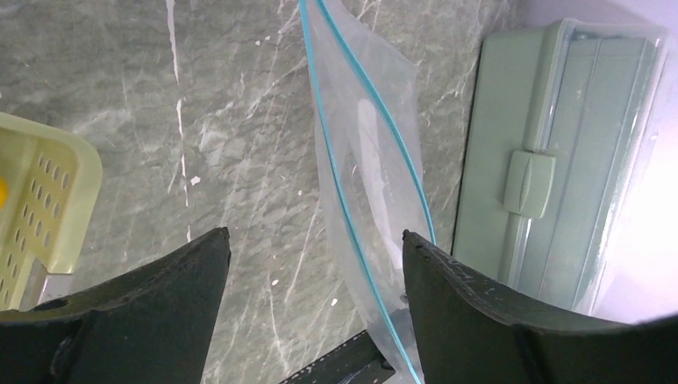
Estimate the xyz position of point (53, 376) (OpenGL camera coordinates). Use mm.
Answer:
(-43, -28, -55)

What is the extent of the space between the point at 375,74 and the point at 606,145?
305mm

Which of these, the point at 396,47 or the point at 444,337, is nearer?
the point at 444,337

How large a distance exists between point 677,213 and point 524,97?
0.336 m

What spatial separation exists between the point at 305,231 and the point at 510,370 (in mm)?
344

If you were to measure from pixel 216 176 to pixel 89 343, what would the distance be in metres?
0.257

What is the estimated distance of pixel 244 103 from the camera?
311 millimetres

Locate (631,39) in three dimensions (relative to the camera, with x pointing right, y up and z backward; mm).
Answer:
(338, 176, -441)

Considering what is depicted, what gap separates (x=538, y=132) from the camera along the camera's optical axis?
19.98 inches

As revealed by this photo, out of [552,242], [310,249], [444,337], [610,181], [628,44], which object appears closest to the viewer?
[444,337]

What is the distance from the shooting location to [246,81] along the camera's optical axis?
1.005ft

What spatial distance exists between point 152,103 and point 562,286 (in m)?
0.566

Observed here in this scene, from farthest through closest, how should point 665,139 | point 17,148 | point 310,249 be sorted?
point 665,139 > point 310,249 > point 17,148

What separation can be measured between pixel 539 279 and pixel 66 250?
0.584 m

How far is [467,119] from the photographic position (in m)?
0.589

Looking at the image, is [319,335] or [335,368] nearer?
[319,335]

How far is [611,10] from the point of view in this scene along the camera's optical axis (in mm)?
607

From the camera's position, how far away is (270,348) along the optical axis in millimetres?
404

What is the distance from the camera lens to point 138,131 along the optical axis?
0.257 m

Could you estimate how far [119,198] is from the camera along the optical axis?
259 millimetres

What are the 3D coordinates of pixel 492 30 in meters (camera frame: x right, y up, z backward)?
(0.231, 0.244, -0.574)

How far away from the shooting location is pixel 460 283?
0.302 ft

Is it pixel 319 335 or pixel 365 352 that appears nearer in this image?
pixel 319 335
